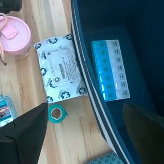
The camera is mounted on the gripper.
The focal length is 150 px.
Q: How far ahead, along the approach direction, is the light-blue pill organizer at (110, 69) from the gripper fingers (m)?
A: 0.335
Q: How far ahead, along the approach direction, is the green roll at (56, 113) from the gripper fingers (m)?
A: 0.236
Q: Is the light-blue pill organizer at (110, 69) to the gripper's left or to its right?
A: right
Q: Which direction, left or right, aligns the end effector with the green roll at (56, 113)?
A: left
